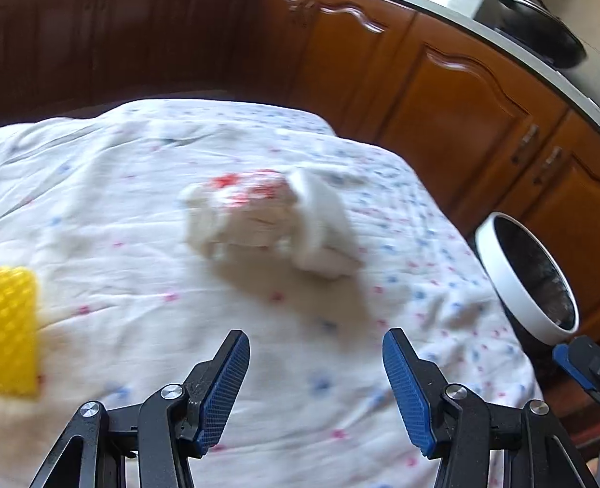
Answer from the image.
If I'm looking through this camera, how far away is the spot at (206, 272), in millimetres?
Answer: 194
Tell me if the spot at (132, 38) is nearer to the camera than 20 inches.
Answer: no
